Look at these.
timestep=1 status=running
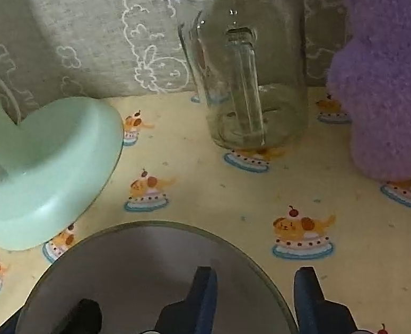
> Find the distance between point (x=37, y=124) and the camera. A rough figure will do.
approximately 0.31 meters
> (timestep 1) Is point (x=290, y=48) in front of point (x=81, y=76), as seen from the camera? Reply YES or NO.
YES
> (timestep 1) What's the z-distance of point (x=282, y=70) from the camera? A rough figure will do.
approximately 0.18 meters
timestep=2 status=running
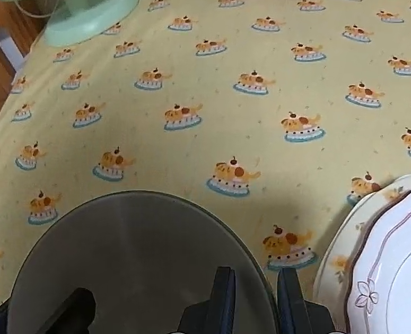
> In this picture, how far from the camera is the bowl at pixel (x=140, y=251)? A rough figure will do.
approximately 0.15 meters
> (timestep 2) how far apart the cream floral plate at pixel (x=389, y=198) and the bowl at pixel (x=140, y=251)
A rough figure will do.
approximately 0.16 meters
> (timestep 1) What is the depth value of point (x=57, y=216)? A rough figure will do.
approximately 0.24 meters
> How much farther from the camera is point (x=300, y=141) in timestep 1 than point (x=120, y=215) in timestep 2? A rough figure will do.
0.09 meters
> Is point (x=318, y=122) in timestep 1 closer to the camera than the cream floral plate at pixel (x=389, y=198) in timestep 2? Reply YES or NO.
NO
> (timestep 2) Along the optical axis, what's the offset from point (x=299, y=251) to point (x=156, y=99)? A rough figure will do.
approximately 0.12 meters
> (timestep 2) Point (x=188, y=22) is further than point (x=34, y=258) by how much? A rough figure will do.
approximately 0.29 meters
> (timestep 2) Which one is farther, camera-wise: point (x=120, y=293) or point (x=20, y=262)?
point (x=20, y=262)
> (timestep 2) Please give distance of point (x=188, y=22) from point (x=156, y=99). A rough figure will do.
approximately 0.15 meters
